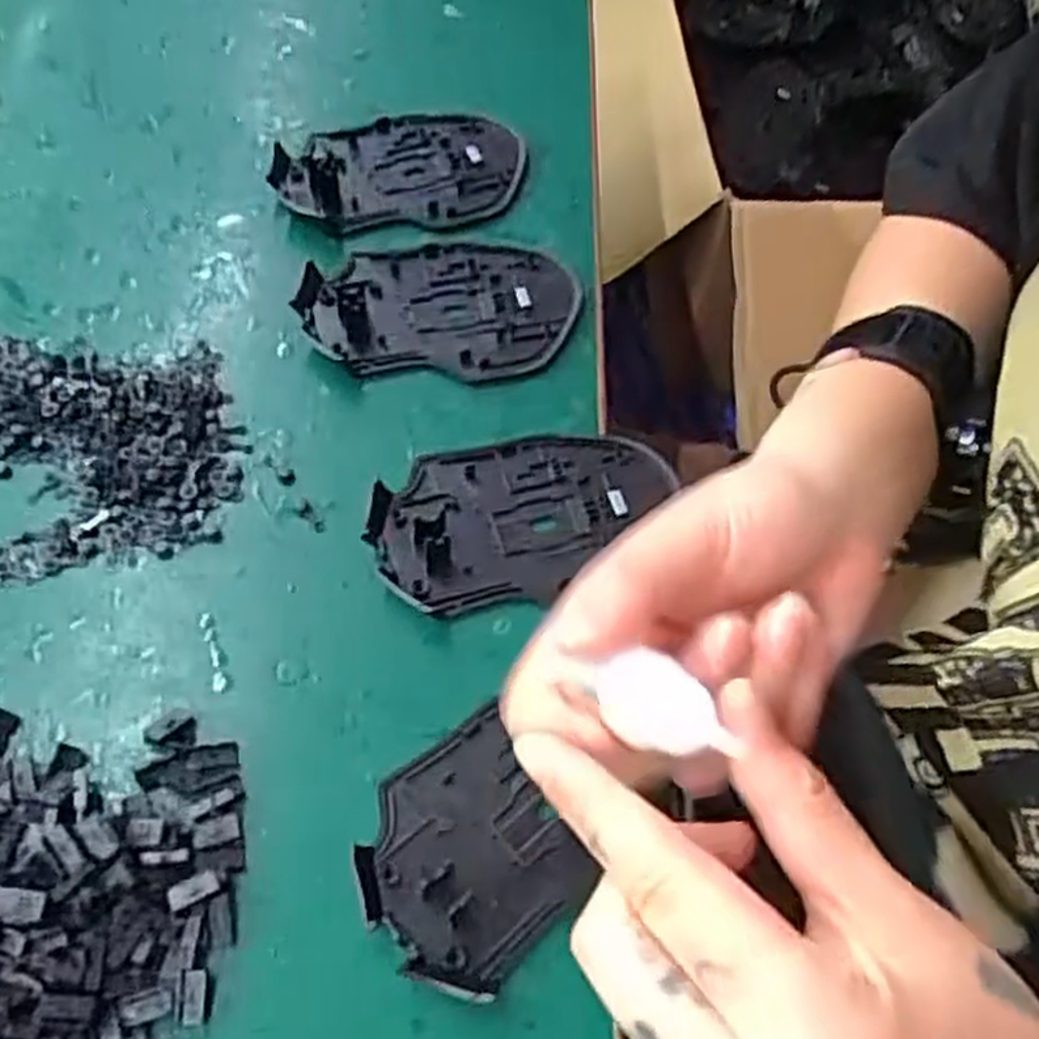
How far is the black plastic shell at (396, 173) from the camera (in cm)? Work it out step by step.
Opposite edges: (266, 178), (527, 170)
Real size ~ 12.0 cm
Size in pixels = sqrt((527 - 266)**2 + (178 - 170)**2) = 261 px
Focal length ~ 970 px
Depth = focal length * real size / size in pixels = 970 * 12.0 / 261 = 44.6 cm
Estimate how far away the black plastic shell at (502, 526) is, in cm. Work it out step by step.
Opposite edges: (363, 540), (680, 482)
Real size ~ 11.8 cm
Size in pixels = sqrt((680 - 363)**2 + (540 - 482)**2) = 322 px
Depth = focal length * real size / size in pixels = 970 * 11.8 / 322 = 35.5 cm
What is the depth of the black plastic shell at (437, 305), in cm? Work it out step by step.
Opposite edges: (293, 308), (582, 308)
Real size ~ 12.1 cm
Size in pixels = 582 - 293 = 289 px
Depth = focal length * real size / size in pixels = 970 * 12.1 / 289 = 40.6 cm
